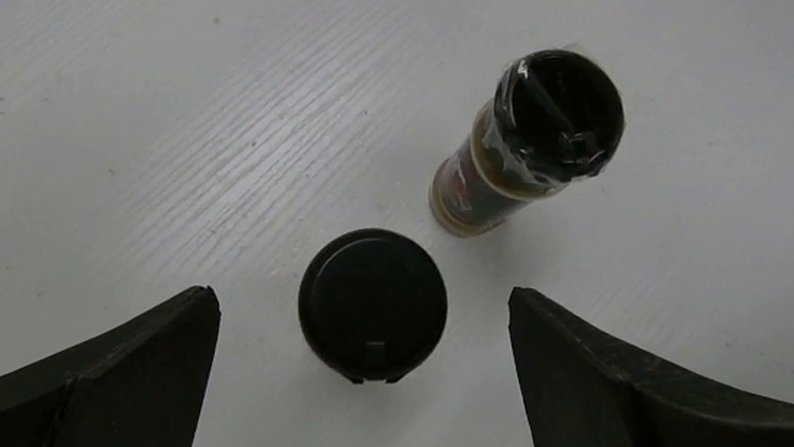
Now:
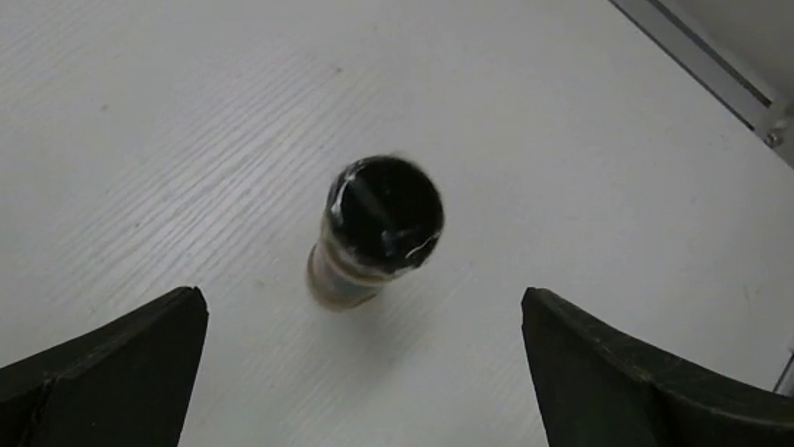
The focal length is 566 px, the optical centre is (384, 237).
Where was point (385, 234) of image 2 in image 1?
[562, 136]
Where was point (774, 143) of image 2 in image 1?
out of view
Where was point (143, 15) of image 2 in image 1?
out of view
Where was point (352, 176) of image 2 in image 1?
[525, 70]
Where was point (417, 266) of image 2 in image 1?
[594, 174]
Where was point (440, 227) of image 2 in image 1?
[620, 131]
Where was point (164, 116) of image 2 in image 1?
[278, 29]
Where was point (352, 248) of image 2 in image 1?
[525, 151]
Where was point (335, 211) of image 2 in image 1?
[506, 109]
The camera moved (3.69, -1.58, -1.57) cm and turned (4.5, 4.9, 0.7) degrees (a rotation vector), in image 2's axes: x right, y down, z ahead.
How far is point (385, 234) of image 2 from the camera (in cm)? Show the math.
In image 1: (562, 136)
Lens distortion: small
Corrected for the turn = (562, 136) rotated by (-4.5, -4.9, -0.7) degrees = (508, 181)
Shift in x = 508 - 385 = 123 px
Pixels from centre = 508 - 384 = 124 px
Depth = (focal length · move right - pixels from centre · move ahead) / shift = (566 · 3.69 - 124 · (-1.57)) / 123 = (2088.54 - (-194.68)) / 123 = 2283.22 / 123 = 18.6 cm
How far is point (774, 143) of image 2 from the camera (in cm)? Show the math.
In image 1: out of view, so can't triangulate
Depth ≈ 38.2 cm
